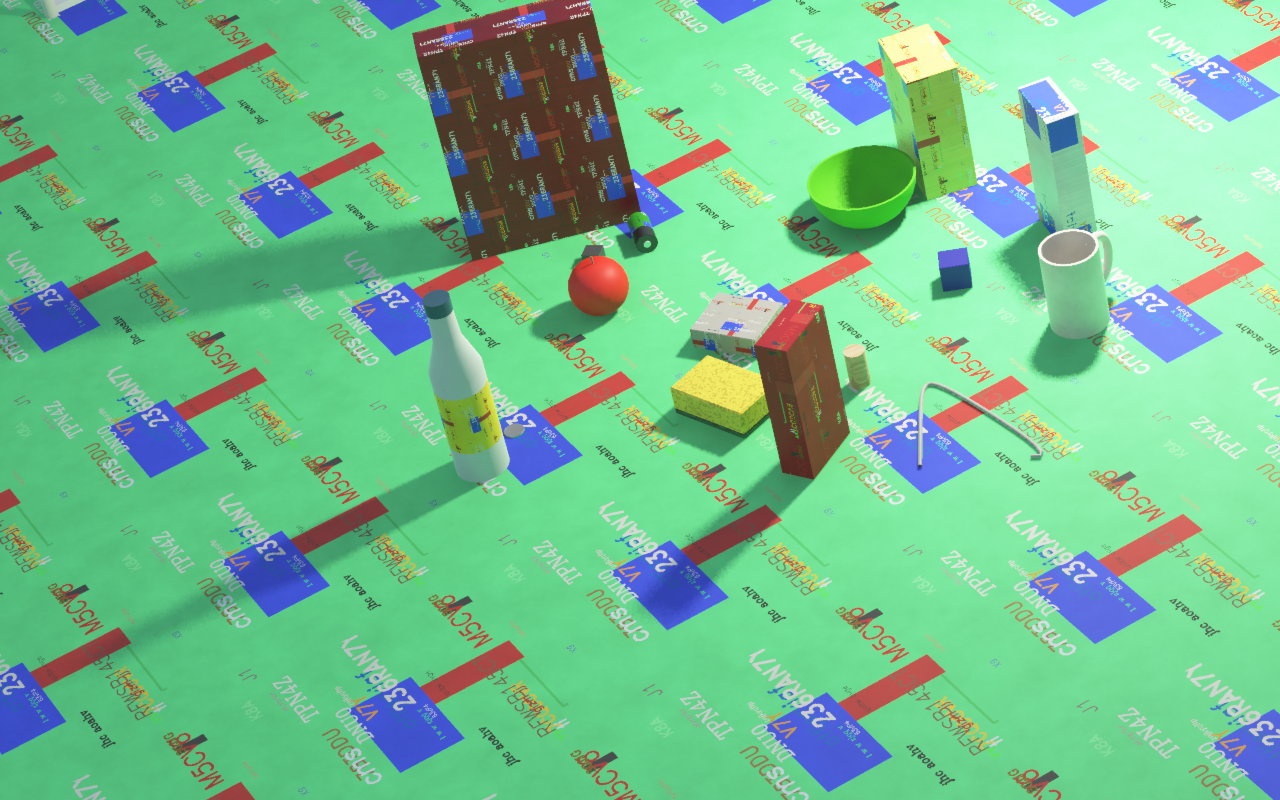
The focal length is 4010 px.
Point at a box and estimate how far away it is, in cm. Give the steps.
Pixel: (928, 110)
Endpoints: (912, 29), (943, 194)
Size in pixels = √((943 − 912)² + (194 − 29)²) = 168 px
True size ≈ 19.2 cm
Distance = focal length × true size / size in pixels = 4010 × 19.2 / 168 = 458.3 cm
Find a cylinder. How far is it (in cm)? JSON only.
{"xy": [857, 366], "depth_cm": 436.2}
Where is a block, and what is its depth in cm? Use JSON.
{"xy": [955, 269], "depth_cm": 447.1}
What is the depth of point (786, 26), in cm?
498.6
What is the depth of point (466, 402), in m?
4.317
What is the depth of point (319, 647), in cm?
421.5
